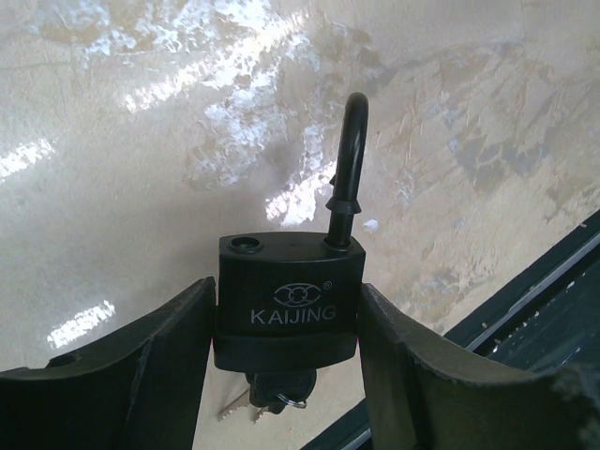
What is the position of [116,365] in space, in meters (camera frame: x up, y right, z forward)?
(-0.025, -0.035, 0.067)

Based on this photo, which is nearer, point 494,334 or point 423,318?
point 423,318

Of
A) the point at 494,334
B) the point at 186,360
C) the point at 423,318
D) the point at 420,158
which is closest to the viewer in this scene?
the point at 186,360

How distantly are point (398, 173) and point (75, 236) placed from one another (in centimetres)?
17.7

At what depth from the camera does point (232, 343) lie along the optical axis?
13.0 cm

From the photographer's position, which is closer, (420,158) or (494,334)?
(420,158)

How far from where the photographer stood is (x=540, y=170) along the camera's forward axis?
10.63 inches

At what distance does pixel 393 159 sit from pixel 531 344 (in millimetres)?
206

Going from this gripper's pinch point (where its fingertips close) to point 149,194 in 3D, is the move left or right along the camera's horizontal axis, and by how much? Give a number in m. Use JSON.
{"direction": "left", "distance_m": 0.067}

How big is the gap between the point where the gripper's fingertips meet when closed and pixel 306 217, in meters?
0.067

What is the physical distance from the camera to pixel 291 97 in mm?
191

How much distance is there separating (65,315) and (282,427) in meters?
0.144

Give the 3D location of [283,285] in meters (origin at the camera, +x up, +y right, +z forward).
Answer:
(-0.020, -0.008, 0.125)

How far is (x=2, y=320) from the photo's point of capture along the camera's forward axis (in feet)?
0.536

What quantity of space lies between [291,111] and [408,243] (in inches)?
4.44

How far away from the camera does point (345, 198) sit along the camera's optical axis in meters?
0.128

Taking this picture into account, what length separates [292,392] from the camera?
5.92 inches

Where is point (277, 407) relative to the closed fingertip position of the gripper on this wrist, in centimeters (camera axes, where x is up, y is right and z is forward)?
(-5.2, -0.4, 0.6)

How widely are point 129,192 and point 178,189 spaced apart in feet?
0.073

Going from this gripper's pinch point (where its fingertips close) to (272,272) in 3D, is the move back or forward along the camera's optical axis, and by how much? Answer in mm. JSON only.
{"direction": "back", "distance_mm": 25}

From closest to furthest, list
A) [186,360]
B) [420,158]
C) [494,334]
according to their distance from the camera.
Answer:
1. [186,360]
2. [420,158]
3. [494,334]

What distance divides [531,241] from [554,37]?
146 mm

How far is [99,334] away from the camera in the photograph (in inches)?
7.07

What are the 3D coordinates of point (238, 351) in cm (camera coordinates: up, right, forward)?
(-4.4, -2.4, 13.1)

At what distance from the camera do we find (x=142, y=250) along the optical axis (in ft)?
0.589

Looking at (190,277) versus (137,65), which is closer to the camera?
(137,65)

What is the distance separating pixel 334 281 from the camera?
5.10 inches
